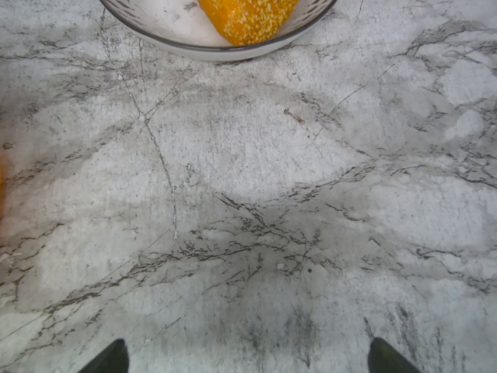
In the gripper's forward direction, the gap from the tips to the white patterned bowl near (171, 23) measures 0.20 meters.
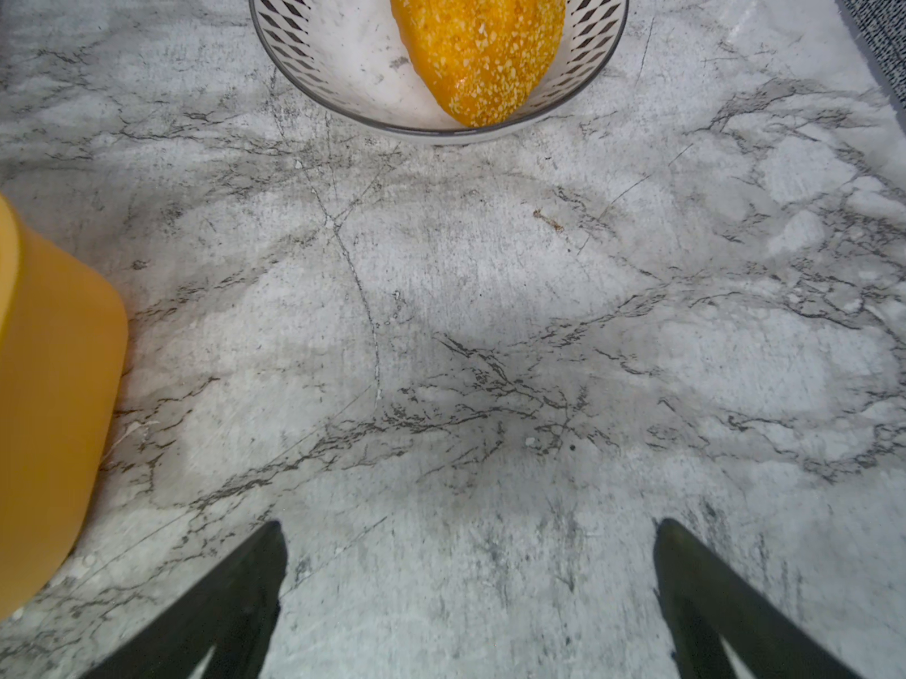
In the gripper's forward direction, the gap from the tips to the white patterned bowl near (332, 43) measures 0.22 meters.
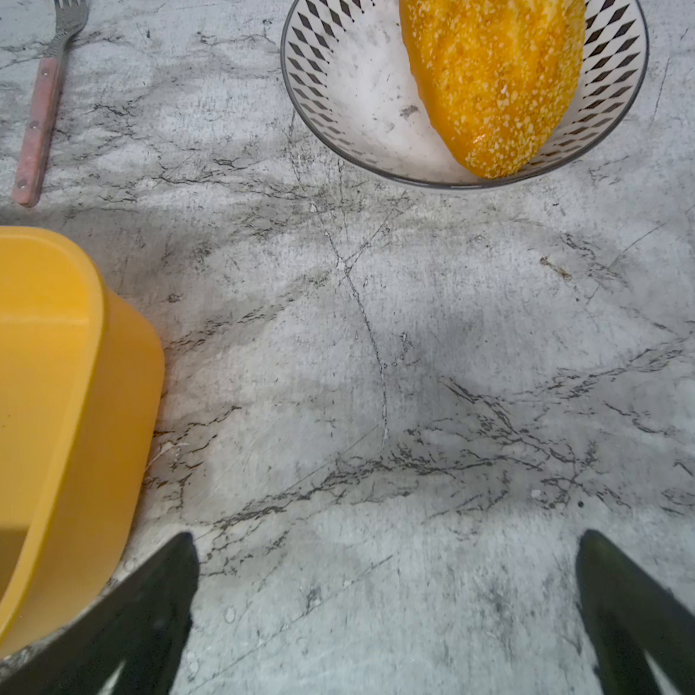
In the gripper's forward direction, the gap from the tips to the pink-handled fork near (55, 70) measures 0.28 meters.
